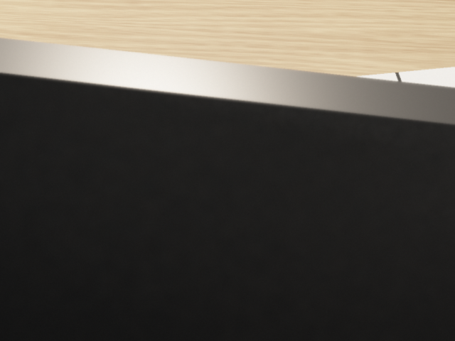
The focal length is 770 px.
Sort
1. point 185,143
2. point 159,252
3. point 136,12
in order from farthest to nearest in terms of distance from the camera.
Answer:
point 136,12 → point 159,252 → point 185,143

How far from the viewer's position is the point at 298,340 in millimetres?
193

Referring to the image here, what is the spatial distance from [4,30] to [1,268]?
0.236m

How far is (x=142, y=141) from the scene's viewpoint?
142 millimetres

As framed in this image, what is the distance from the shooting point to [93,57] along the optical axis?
5.35 inches

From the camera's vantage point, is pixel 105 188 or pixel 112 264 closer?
pixel 105 188

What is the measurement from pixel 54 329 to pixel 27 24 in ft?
0.753

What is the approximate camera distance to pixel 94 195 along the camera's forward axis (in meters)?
0.158

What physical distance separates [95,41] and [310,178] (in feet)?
0.888

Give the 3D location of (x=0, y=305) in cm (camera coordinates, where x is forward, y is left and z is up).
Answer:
(20.7, 6.1, -3.6)

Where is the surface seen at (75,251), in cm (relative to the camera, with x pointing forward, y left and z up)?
(17.7, 3.5, -1.9)

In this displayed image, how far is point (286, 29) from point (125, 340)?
0.227m

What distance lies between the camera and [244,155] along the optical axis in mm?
140

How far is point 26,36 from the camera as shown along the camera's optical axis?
0.394 meters

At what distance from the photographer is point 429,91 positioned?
130 millimetres

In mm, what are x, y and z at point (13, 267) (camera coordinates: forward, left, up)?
(189, 53, -24)

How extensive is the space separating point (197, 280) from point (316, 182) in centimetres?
4.8

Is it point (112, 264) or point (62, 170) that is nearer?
point (62, 170)

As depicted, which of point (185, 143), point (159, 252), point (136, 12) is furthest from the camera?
point (136, 12)

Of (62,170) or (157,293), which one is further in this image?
(157,293)

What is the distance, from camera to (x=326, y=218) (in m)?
0.151

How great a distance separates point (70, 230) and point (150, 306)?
3.4cm

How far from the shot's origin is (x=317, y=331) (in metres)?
0.188
